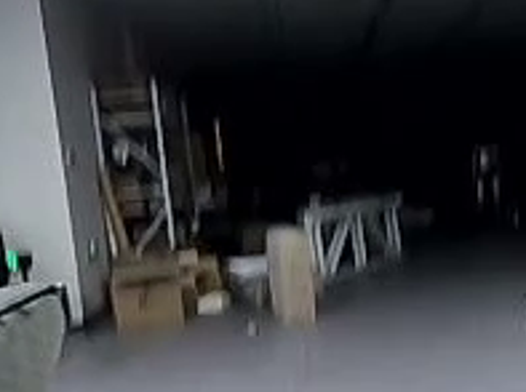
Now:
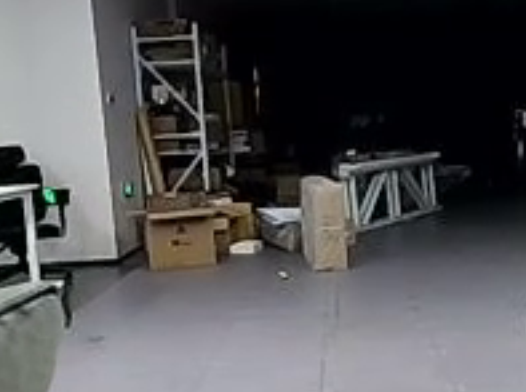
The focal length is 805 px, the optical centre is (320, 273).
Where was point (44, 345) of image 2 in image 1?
on the gripper
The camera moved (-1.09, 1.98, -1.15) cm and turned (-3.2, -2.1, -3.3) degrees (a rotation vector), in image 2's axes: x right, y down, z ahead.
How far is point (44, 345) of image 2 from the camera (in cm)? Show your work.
In image 1: it moves with the camera, so can't triangulate
Estimated depth ≈ 9.5 cm
